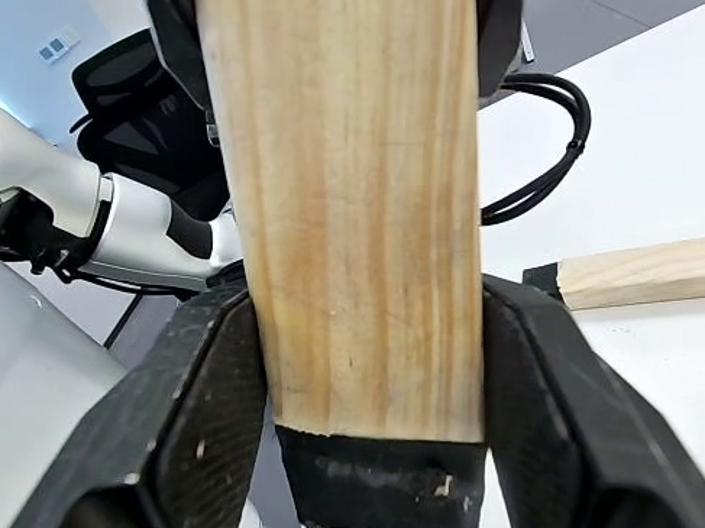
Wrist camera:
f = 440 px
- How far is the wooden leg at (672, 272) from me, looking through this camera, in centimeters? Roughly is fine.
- 25 cm
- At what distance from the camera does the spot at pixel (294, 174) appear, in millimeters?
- 75 mm
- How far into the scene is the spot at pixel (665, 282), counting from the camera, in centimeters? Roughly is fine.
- 25 cm
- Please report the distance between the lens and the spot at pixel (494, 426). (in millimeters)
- 76 mm
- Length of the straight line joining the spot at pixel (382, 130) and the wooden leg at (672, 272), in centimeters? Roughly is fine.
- 26 cm
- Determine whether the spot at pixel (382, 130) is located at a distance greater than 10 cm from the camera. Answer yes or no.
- no
